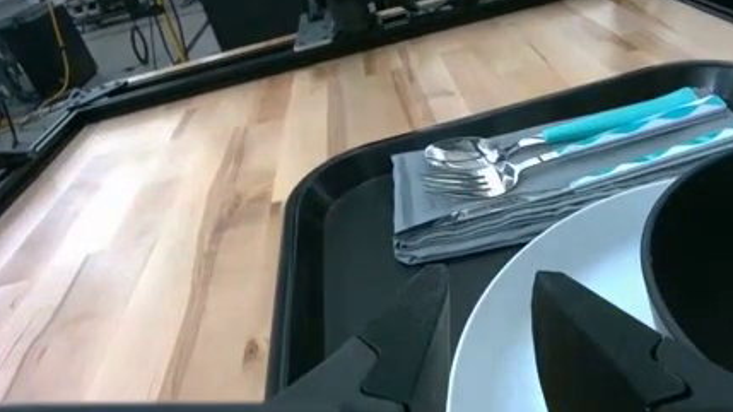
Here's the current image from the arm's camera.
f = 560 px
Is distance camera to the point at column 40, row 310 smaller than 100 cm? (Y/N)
Y.

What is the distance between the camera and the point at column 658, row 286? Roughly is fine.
About 14 cm.

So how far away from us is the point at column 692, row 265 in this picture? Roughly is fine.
About 18 cm.

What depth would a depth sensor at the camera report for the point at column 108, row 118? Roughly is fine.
About 71 cm.

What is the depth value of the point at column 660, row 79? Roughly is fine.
About 39 cm.

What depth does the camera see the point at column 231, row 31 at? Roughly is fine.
About 277 cm.

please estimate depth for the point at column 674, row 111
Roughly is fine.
About 37 cm.

